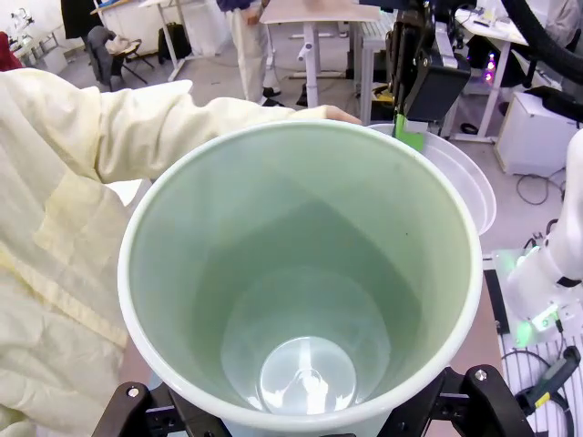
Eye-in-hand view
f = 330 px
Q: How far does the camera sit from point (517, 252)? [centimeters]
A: 65.7
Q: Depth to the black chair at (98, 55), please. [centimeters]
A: 256.2
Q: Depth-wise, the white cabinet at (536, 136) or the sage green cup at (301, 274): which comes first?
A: sage green cup
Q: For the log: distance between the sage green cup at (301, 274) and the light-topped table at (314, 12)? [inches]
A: 67.9
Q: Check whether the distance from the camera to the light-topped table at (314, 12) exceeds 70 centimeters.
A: Yes.
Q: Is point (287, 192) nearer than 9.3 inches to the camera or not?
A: Yes.
